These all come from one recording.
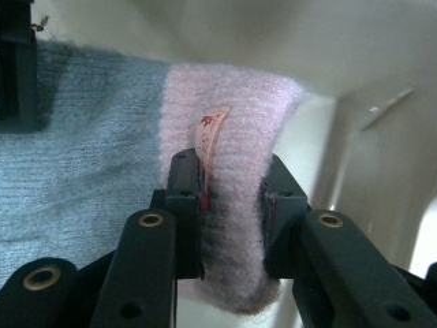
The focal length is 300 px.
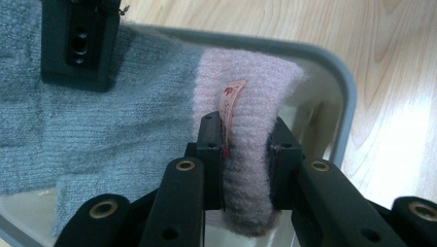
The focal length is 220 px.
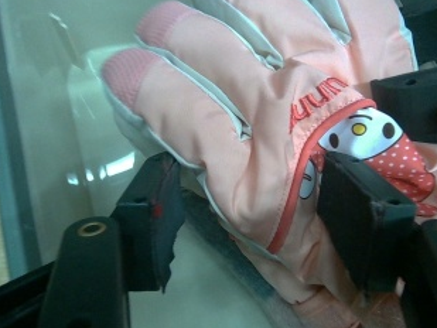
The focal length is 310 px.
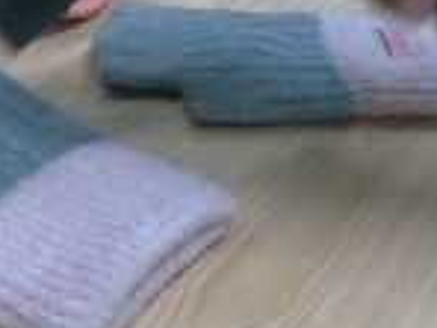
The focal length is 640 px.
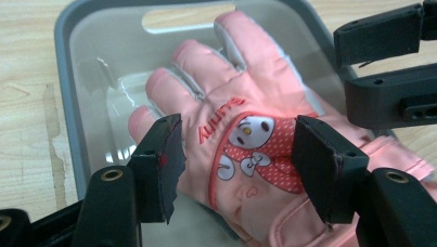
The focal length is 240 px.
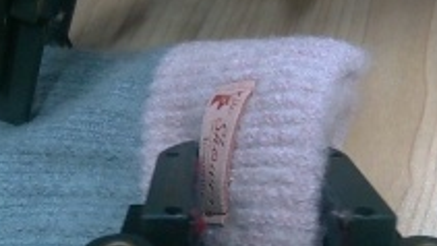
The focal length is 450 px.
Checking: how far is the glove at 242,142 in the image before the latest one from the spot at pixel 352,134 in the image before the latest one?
Roughly 4.7 cm.
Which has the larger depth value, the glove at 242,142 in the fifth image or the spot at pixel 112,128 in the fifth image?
The spot at pixel 112,128 in the fifth image.
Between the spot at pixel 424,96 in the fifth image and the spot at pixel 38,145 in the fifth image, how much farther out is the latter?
Approximately 11.1 cm.
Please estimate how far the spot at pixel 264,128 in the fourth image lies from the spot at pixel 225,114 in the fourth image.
Somewhere around 1.7 cm.
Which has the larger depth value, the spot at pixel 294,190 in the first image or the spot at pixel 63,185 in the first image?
My answer is the spot at pixel 63,185 in the first image.
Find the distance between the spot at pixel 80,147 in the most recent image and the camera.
Close to 13.1 cm.
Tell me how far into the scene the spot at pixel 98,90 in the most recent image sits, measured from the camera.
Looks like 14.9 cm.
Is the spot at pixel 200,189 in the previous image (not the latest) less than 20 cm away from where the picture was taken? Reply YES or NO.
YES.
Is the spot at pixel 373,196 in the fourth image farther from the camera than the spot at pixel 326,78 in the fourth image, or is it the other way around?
The spot at pixel 326,78 in the fourth image is further.
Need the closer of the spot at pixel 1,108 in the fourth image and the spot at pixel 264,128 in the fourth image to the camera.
The spot at pixel 1,108 in the fourth image, by the look of it.
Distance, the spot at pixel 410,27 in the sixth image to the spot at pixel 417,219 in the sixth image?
Close to 6.9 cm.
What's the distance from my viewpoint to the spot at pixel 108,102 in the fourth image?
About 26.0 cm from the camera.
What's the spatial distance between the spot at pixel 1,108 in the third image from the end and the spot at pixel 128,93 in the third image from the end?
It's about 6.1 cm.
